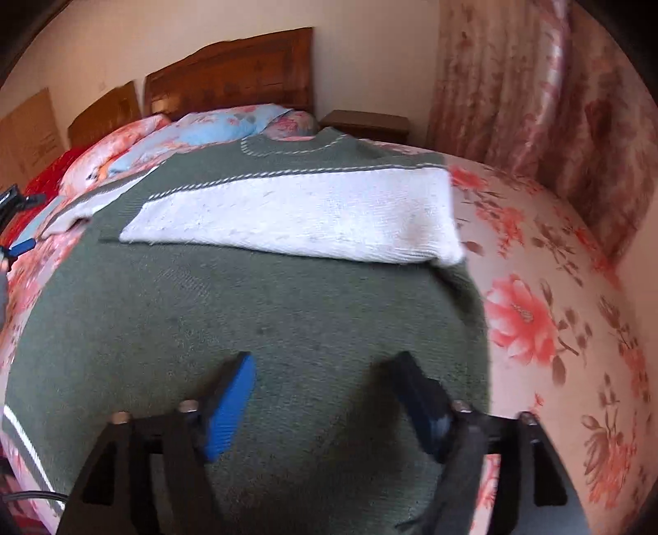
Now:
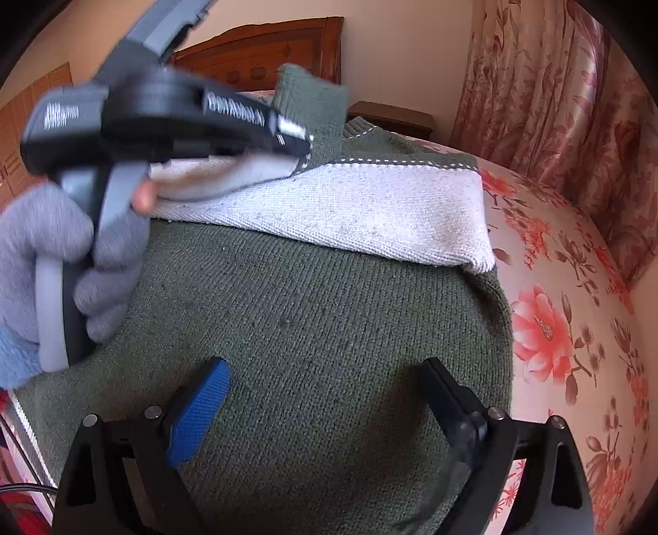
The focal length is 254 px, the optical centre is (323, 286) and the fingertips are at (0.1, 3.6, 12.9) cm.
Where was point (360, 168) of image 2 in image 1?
[328, 177]
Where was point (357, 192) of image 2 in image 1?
[325, 200]
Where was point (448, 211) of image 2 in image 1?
[414, 210]
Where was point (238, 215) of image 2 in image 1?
[214, 234]
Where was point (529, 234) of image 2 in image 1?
[502, 224]
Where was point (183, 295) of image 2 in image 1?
[167, 311]
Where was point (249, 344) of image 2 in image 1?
[231, 351]
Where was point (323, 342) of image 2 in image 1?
[298, 344]
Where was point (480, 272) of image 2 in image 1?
[447, 265]
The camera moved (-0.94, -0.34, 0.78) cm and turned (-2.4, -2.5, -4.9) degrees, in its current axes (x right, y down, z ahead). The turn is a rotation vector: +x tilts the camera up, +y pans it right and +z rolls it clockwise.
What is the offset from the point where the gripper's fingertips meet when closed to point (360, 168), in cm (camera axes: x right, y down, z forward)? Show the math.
In image 1: (328, 177)
Lens distortion: too large to triangulate
Depth: about 20.0 cm
Right of the camera: about 3.2 cm
Down from the camera: about -10.2 cm
Offset = (right, down, depth) - fingertips = (3.2, -10.2, 20.0) - (0.1, 3.6, 12.9) = (3.1, -13.8, 7.1) cm
Between the fingers? no
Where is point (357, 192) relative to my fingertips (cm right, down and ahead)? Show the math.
In image 1: (325, 200)
Lens distortion: too large to triangulate
Depth: about 17.7 cm
Right of the camera: about 2.5 cm
Down from the camera: about -7.0 cm
Offset = (right, down, depth) - fingertips = (2.5, -7.0, 17.7) - (0.1, 3.6, 12.9) = (2.4, -10.6, 4.8) cm
Between the fingers? no
